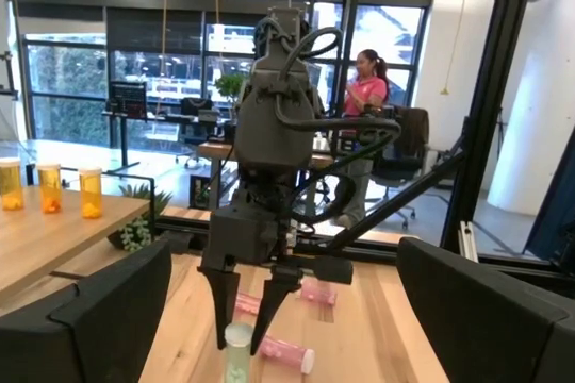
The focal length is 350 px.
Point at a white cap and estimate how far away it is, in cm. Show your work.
Position in the image: (239, 330)
Opposite edges: (225, 334), (251, 334)
Size in the image = 251 - 225 = 26 px
Real size ~ 2.4 cm
Distance from the camera = focal length * real size / size in the image = 350 * 2.4 / 26 = 32.3 cm
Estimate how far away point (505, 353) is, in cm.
6.7
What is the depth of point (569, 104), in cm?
330.5
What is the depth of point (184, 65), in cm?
430.9
